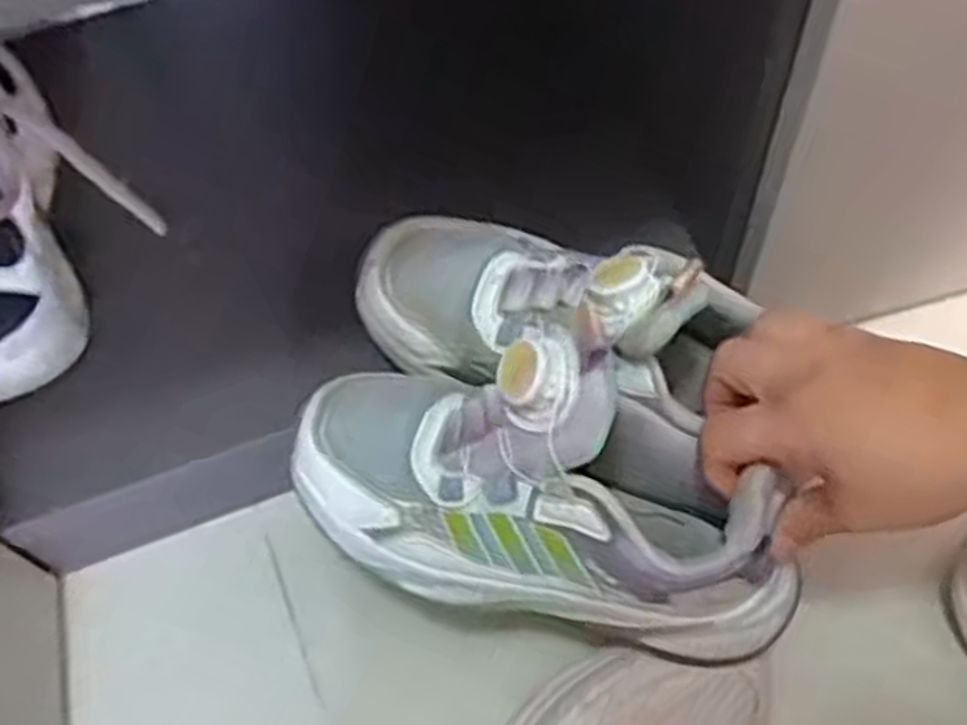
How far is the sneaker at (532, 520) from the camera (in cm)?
42.7
